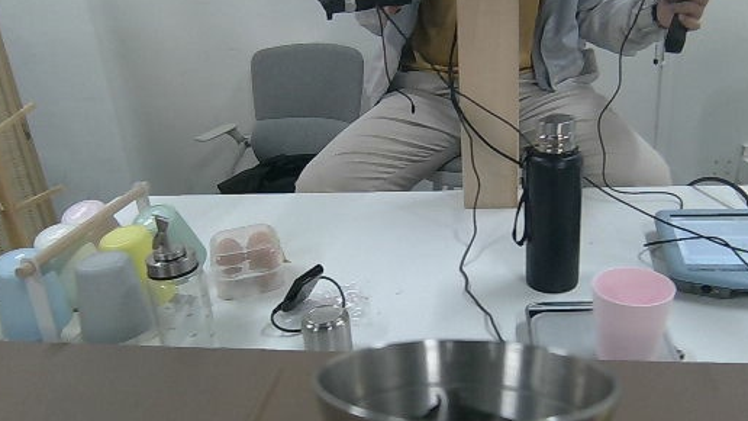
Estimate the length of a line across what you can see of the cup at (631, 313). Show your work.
Physical size ≈ 6.7 cm
Endpoints: (593, 313), (668, 313)
Size in the image = 668 - 593 = 75 px
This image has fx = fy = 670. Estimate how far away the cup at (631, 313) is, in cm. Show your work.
Distance = focal length × physical size / size in the image = 670 × 6.7 / 75 = 59.9 cm
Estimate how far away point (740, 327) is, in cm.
78.3
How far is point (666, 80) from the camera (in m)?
2.279
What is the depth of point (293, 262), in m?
1.034
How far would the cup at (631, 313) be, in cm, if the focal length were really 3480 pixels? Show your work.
Distance = focal length × physical size / size in the image = 3480 × 6.7 / 75 = 310.9 cm
